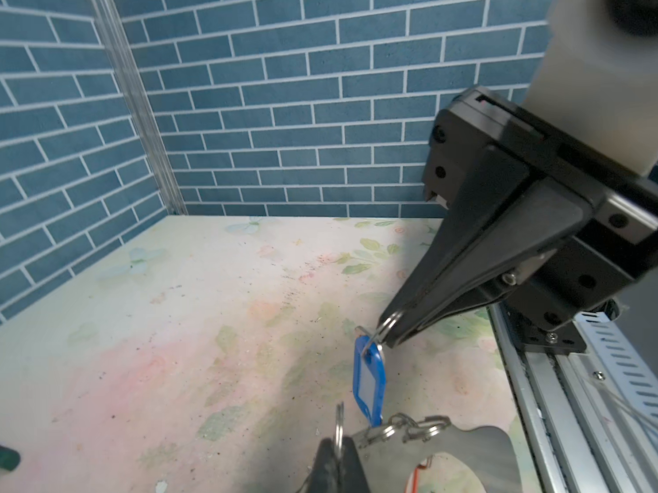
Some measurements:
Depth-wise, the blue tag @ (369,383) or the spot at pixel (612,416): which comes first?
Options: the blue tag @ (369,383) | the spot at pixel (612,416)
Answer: the blue tag @ (369,383)
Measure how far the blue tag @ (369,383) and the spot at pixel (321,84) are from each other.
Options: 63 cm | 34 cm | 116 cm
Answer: 63 cm
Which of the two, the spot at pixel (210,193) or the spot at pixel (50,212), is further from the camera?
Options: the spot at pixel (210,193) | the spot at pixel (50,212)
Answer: the spot at pixel (210,193)
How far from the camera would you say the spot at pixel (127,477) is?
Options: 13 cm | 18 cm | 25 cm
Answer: 25 cm
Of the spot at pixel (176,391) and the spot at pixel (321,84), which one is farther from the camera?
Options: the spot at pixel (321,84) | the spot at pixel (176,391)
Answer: the spot at pixel (321,84)
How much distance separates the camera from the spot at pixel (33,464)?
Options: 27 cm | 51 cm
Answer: 27 cm
